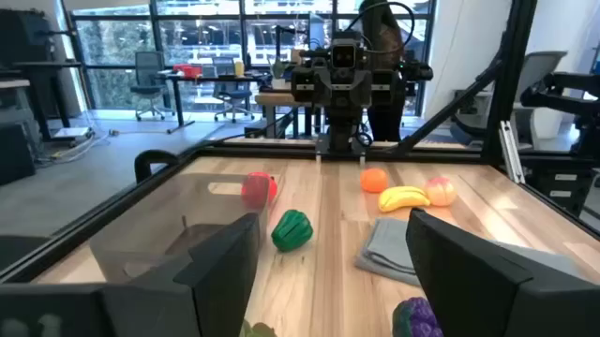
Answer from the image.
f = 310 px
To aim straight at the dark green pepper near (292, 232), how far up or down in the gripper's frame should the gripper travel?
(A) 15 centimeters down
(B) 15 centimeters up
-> A
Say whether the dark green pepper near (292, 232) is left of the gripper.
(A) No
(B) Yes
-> B
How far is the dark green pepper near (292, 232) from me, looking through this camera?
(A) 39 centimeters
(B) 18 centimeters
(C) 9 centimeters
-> A
